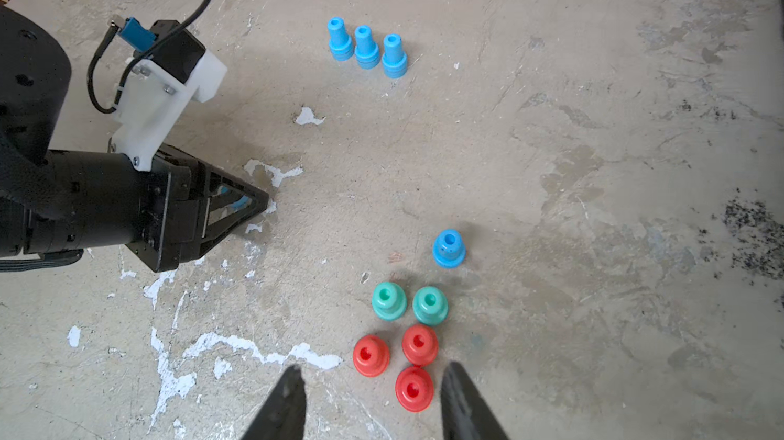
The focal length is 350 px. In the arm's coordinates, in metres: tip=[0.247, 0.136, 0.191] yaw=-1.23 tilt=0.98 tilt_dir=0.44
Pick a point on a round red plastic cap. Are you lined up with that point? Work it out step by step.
Round red plastic cap: pixel (415, 389)
Going straight down, the gripper lands at: (404, 389)
Gap right in the picture ~ 0.006 m
Gap up in the picture ~ 0.000 m
Picture right, in the arm's axes = (cos(yaw), sin(yaw)) = (cos(-1.23), sin(-1.23)) = (0.334, -0.942)
Picture up, in the arm's axes = (-sin(yaw), cos(yaw)) = (0.942, 0.334)
Move = gap right * picture right + gap up * picture up = 0.006 * (0.334, -0.942) + 0.000 * (0.942, 0.334) = (0.002, -0.006) m
Target = tip + move = (0.247, 0.136) + (0.002, -0.006) = (0.249, 0.130) m
Length of the move = sqrt(0.002**2 + (-0.006)**2) = 0.006 m
Lined up (within 0.02 m)? 0.006 < 0.02, so yes
